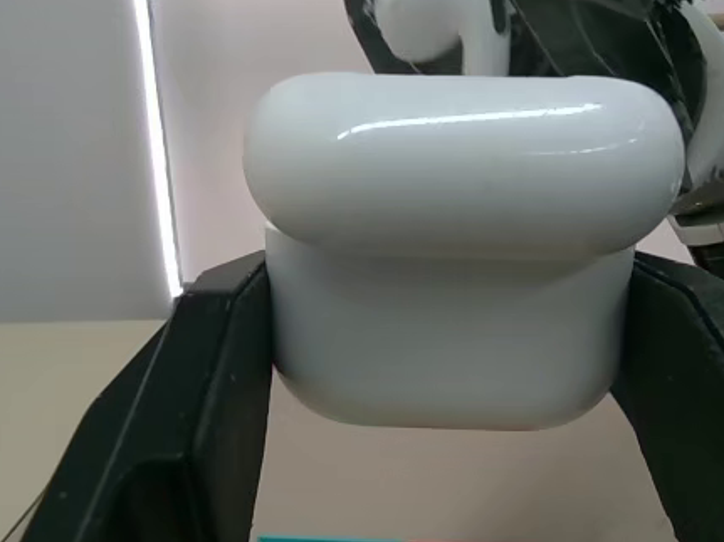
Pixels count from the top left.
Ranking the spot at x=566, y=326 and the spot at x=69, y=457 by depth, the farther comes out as the spot at x=566, y=326.
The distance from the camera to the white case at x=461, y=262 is 8.3 cm.
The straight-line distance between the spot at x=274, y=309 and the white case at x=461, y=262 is 2.7 cm.
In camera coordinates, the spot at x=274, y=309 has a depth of 9.3 cm.
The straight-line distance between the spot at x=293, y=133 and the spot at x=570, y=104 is 3.1 cm.
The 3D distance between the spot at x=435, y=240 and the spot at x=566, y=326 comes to 2.3 cm.
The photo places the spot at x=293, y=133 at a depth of 7.4 cm.
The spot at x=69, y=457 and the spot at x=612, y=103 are 6.7 cm apart.
